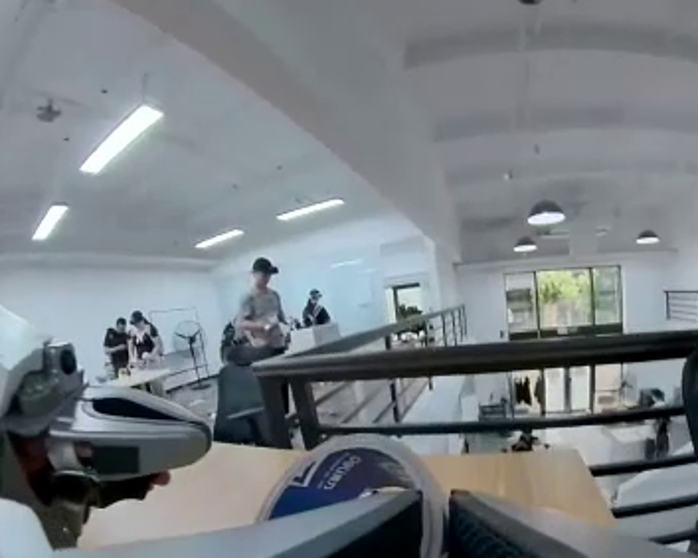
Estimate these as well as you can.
How far is the spot at pixel <252, 240> located from the spot at pixel <345, 244> in meters?
2.27 m

How much distance separates the camera from the spot at pixel <345, 244> in meters?
6.11 m

How far into the scene is the spot at pixel <681, 351>, counting from the camera in meters?
0.45 m

I'd like to know how much farther the spot at pixel <283, 272> is than the spot at pixel <210, 481> from where the camera is. (Unit: meters)
6.00 m

Please tell me the depth of the spot at pixel <463, 270> as seen from the camera. (Unit: meters)
7.71 m

The spot at pixel <430, 402> — depth in meters?
2.83 m

From the viewpoint of this shot, is the spot at pixel <252, 240> under 10 m away? (yes/no)
Yes

Estimate the true distance between the spot at pixel <210, 481> and the spot at pixel <430, 402>. (Unit: meters)
2.54 m

